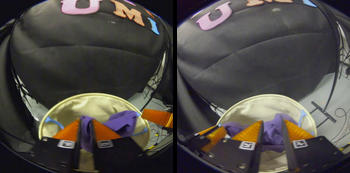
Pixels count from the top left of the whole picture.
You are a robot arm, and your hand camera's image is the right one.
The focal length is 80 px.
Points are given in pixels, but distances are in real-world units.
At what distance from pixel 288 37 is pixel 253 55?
0.259 meters

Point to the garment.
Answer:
(272, 134)

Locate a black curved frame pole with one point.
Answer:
[336, 72]

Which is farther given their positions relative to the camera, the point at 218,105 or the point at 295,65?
the point at 218,105

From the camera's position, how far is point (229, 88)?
0.594 meters

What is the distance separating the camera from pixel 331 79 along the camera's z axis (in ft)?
2.762

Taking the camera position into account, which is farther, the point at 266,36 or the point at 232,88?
the point at 232,88

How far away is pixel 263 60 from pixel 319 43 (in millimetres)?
440

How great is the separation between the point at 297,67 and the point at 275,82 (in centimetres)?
21.4

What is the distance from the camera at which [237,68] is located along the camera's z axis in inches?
19.84

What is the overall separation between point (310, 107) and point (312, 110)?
0.192 feet

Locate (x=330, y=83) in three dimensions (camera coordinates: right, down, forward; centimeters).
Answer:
(92.8, -5.1, 82.9)

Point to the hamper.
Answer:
[265, 95]

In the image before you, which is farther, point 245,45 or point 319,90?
point 319,90

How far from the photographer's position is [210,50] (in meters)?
0.389

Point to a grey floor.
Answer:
(342, 96)

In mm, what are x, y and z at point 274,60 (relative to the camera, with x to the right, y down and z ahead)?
(69, -189, 489)

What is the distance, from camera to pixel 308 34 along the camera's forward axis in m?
0.352

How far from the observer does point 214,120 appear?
0.573m

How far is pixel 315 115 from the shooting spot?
2.439ft

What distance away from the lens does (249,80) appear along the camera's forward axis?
1.862ft
